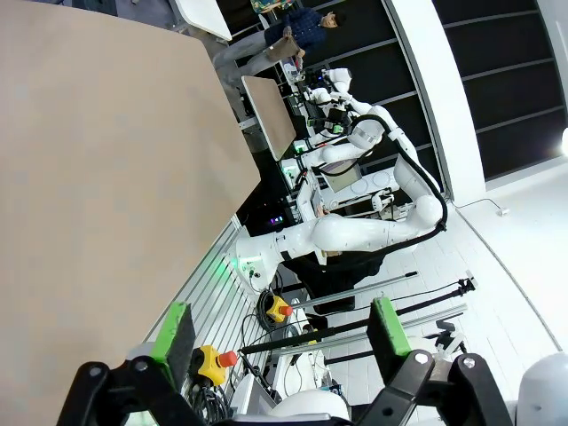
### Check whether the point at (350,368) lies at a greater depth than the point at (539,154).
no

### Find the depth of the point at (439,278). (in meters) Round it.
It's 2.9 m away.

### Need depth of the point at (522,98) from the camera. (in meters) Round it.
I'd say 3.5 m.

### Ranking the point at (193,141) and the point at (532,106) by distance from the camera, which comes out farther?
The more distant is the point at (532,106).

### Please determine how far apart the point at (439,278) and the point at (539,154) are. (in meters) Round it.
Straight line: 2.9 m.

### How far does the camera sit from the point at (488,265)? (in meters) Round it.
2.7 m from the camera.

